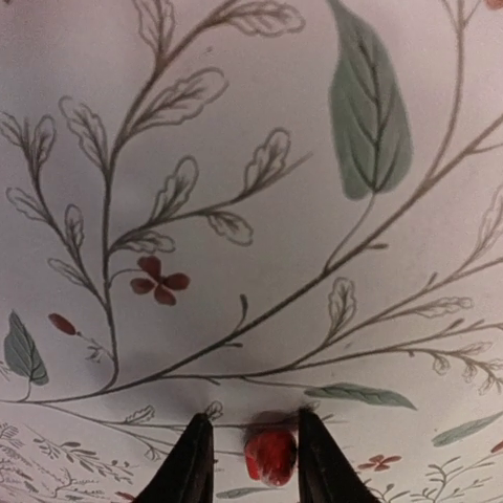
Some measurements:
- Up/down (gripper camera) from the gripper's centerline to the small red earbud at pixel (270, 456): down
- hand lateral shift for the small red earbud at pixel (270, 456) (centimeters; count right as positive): 0.5
